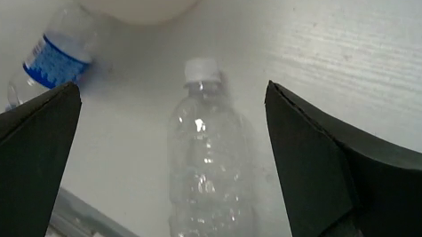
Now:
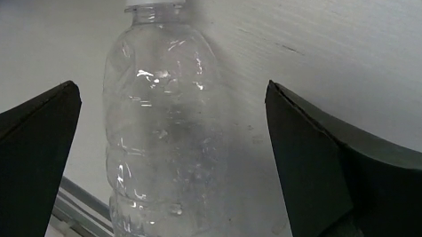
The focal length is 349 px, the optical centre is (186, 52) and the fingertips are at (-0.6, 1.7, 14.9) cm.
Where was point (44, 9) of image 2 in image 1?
[120, 96]
